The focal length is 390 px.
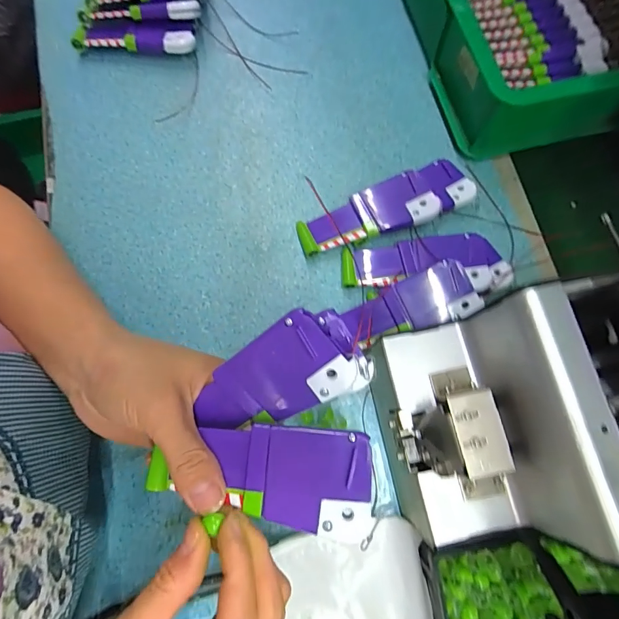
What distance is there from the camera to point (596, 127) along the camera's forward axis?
15.40 inches

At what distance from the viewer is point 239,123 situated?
1.265 ft

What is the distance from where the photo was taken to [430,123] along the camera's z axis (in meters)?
0.390

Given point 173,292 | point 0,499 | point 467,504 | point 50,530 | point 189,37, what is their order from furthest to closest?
point 189,37, point 173,292, point 467,504, point 50,530, point 0,499

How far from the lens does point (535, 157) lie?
1.652 ft

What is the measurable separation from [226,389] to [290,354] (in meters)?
0.042

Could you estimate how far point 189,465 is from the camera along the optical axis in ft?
0.629

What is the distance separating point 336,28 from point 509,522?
48.8cm

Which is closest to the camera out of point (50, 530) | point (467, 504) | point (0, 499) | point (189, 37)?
point (0, 499)

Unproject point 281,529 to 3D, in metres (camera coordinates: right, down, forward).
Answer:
(-0.020, 0.160, 0.281)

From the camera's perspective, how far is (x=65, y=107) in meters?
0.386

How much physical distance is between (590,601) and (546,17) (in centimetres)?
48.1

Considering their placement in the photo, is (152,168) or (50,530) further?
(152,168)

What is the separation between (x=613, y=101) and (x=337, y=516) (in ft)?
1.383

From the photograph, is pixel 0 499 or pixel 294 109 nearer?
pixel 0 499

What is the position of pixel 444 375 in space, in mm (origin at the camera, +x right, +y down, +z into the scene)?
(84, 41, 240)

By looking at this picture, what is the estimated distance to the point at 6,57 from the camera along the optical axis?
608mm

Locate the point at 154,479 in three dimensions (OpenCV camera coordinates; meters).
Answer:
(-0.081, 0.089, 0.203)

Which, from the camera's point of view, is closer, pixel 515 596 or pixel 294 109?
pixel 515 596

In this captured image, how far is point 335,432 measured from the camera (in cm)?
20.2

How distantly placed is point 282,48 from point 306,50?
2.6 cm

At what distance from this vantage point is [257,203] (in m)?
0.363

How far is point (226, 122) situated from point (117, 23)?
0.485 ft
